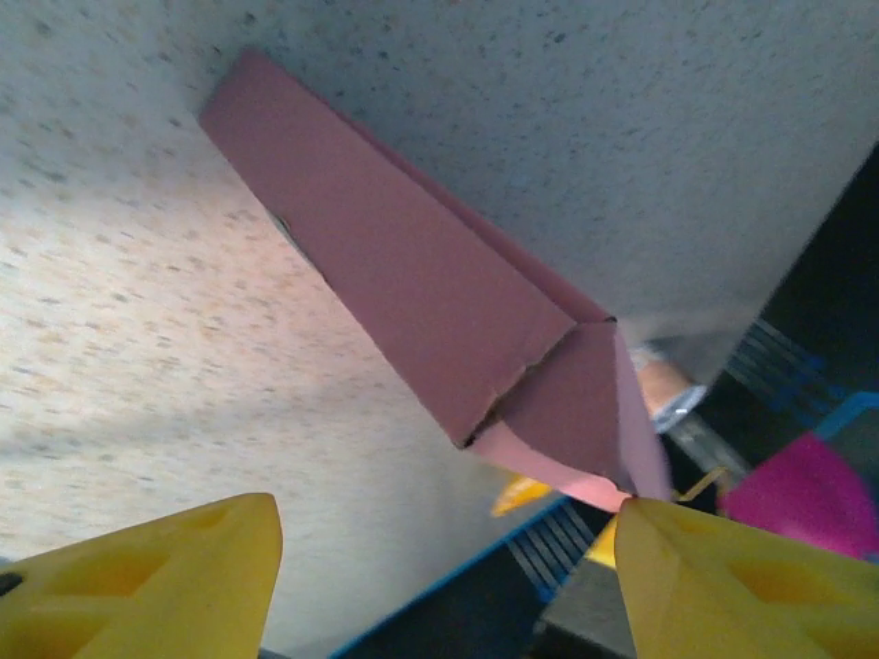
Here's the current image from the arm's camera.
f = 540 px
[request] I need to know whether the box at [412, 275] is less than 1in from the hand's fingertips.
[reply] No
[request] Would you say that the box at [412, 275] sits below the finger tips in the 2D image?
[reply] No
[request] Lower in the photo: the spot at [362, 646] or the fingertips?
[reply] The spot at [362, 646]
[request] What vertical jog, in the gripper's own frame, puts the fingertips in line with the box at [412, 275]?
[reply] 1.4in up
